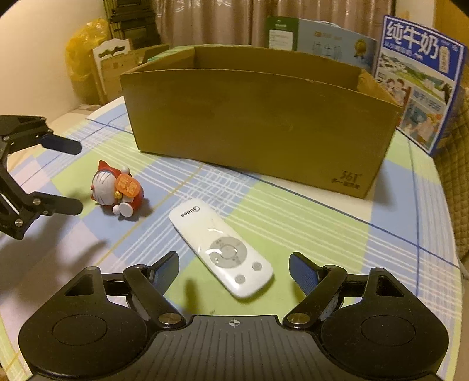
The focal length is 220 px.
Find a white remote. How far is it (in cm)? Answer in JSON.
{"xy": [233, 261], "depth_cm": 17.7}
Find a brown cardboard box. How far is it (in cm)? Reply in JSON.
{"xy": [310, 119], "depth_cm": 20.0}
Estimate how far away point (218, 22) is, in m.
1.192
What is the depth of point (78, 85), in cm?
119.6
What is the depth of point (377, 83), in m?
0.216
